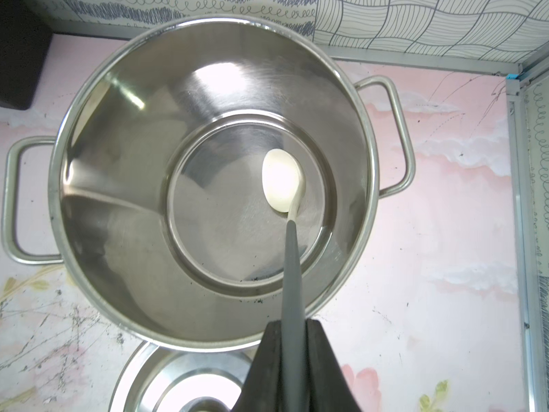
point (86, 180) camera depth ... 21.9 centimeters
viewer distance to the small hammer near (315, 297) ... not visible
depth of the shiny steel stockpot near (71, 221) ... 19.8 centimeters
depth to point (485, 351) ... 31.0 centimeters
